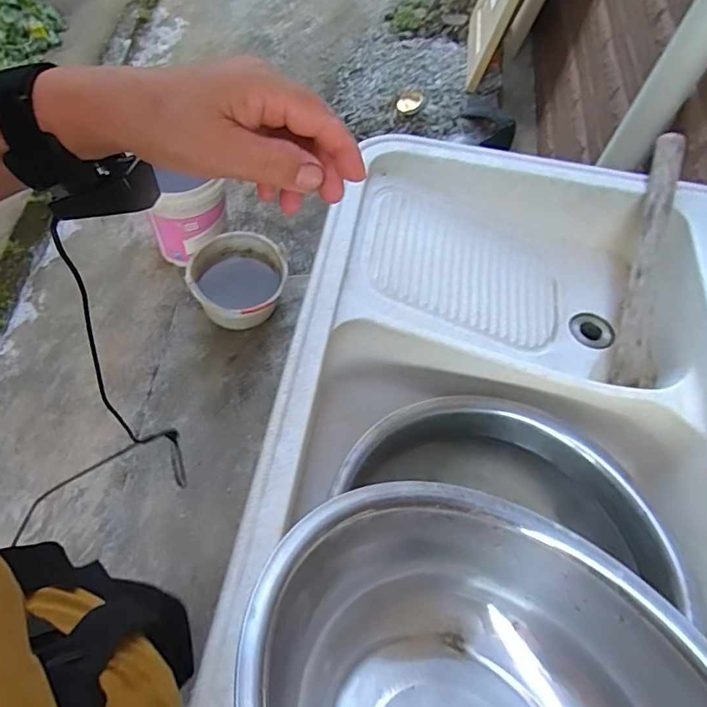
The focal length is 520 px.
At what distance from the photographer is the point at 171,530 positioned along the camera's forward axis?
4.023ft

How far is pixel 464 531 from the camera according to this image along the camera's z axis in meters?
0.50

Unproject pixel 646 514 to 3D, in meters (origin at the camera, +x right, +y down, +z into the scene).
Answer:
(0.347, 0.191, 0.752)

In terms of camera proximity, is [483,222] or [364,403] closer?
[364,403]

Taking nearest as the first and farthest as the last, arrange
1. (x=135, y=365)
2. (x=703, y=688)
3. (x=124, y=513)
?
(x=703, y=688) → (x=124, y=513) → (x=135, y=365)

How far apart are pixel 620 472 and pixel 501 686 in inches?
14.49

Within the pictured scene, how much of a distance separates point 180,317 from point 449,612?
128.5 centimetres

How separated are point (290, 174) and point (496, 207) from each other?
757 mm

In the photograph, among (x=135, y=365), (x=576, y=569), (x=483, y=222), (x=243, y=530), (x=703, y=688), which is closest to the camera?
(x=703, y=688)

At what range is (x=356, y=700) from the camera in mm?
436

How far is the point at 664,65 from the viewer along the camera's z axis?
1079 mm

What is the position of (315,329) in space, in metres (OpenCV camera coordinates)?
(-0.057, -0.036, 0.677)

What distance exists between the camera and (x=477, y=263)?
0.89 metres

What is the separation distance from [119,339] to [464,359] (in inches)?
47.92

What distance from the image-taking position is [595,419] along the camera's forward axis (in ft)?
2.74

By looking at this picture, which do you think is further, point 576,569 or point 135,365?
point 135,365

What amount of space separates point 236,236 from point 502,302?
0.95 meters

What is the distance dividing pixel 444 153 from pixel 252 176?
2.337 feet

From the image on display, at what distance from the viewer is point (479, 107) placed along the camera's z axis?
2.29 meters

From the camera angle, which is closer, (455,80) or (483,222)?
(483,222)

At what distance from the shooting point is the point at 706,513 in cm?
73.0

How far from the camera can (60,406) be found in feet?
4.75

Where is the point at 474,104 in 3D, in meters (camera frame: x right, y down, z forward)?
(0.487, -1.082, 2.283)
